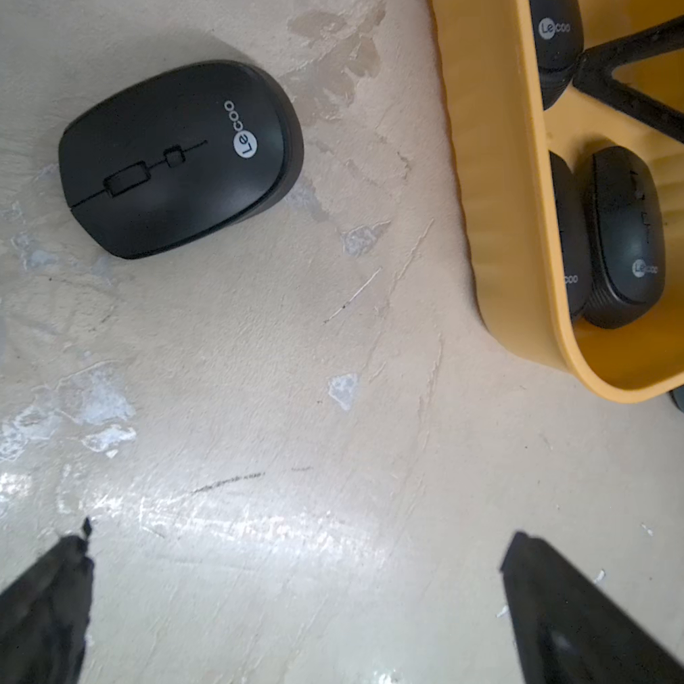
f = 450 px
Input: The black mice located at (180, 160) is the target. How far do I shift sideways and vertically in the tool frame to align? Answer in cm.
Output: The sideways and vertical offset from the gripper's axis to the black mice located at (180, 160) is 4.8 cm left and 5.6 cm up.
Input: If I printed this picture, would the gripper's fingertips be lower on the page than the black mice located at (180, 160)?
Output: Yes.
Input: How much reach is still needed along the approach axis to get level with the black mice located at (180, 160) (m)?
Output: Counting only the direction the gripper points, the black mice located at (180, 160) is ahead of the jaw tips by 0.110 m.
